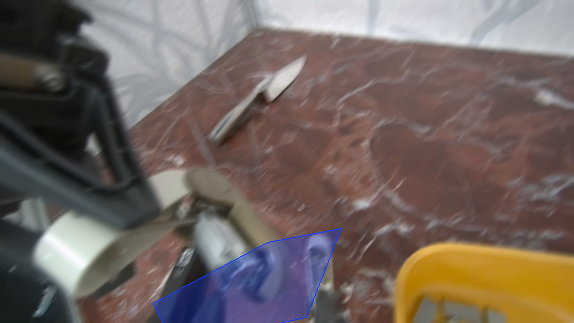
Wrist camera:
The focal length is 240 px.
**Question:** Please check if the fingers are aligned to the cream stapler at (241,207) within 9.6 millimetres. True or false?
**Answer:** False.

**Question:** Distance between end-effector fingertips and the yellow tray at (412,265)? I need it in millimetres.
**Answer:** 159 millimetres.

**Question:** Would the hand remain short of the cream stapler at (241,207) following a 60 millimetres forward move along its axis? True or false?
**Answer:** False.

